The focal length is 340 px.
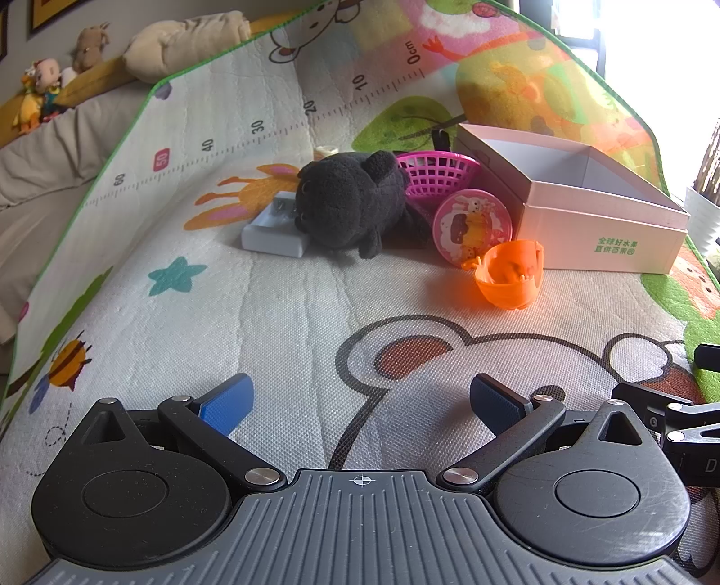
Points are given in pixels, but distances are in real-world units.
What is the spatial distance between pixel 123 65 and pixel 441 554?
1.280 meters

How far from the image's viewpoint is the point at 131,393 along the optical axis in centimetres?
14.1

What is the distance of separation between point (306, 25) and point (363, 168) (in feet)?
1.850

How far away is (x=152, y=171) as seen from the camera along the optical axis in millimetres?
523

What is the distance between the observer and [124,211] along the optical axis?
0.476m

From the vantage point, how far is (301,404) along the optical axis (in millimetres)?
148

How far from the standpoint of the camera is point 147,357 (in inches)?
6.31

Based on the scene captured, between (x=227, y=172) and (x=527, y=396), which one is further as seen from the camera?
(x=227, y=172)

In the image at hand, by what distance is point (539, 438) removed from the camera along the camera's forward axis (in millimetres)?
73

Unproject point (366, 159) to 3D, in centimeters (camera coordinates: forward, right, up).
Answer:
(20.9, 0.4, 8.9)

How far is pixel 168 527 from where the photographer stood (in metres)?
0.041

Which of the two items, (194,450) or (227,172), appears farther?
(227,172)

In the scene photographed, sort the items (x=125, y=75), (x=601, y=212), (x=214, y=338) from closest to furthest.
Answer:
(x=214, y=338)
(x=601, y=212)
(x=125, y=75)

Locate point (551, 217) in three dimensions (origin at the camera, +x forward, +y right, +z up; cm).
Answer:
(20.2, 13.2, 5.4)

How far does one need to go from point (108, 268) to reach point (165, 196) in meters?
0.175

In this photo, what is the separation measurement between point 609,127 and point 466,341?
487mm

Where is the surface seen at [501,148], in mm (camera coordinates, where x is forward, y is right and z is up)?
(350, 169, 177)

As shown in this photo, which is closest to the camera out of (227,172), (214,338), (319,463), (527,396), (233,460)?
(233,460)

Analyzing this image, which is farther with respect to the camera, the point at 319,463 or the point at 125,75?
the point at 125,75

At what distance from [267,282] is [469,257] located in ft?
0.454

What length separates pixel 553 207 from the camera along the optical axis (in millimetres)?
198

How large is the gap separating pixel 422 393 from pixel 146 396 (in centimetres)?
13.9

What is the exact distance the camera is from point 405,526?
4.7 centimetres
